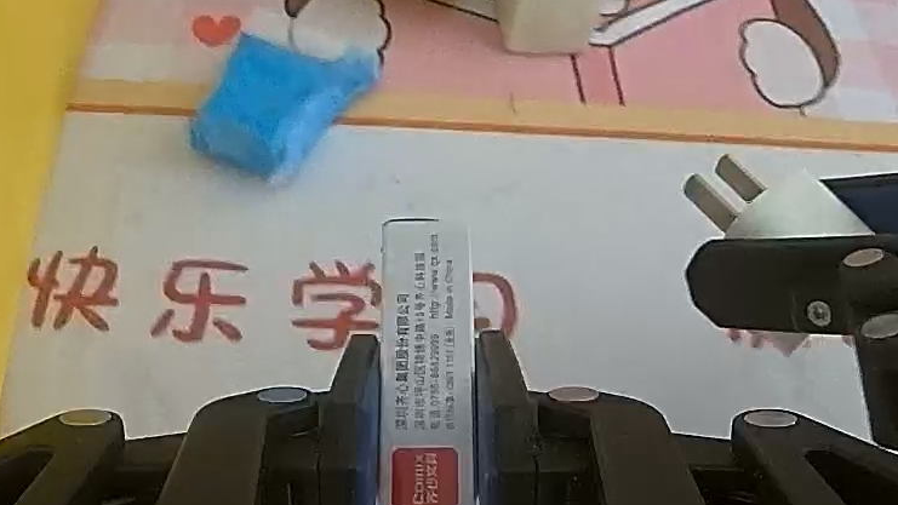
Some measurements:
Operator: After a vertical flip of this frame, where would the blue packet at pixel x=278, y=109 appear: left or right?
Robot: Left
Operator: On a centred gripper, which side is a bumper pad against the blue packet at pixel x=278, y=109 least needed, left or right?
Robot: Right
